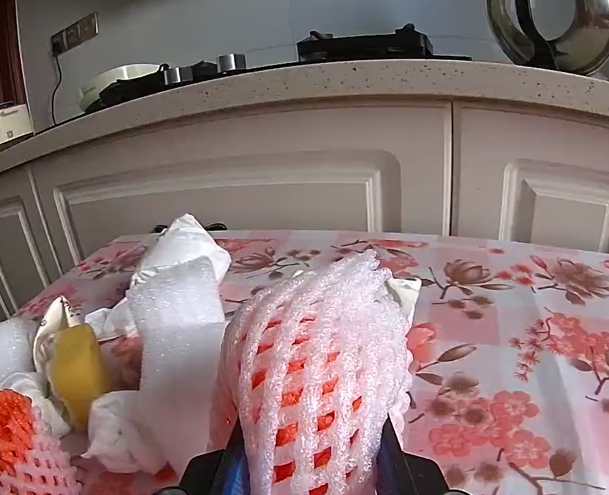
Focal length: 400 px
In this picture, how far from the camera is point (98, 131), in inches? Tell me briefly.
From where the picture was taken, point (98, 131) is about 21.5 in away.
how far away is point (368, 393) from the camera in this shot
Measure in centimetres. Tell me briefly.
Along the camera's viewing axis, point (368, 393) is 10.6 cm out.
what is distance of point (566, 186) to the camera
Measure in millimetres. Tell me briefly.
The estimated depth of point (566, 186) from the camera is 400 mm.
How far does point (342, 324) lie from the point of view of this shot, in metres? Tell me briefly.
Point (342, 324) lies at roughly 0.118 m from the camera.
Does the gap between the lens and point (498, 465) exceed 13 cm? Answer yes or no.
Yes
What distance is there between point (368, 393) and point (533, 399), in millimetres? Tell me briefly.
The actual distance between point (368, 393) and point (533, 399) is close to 169 mm.
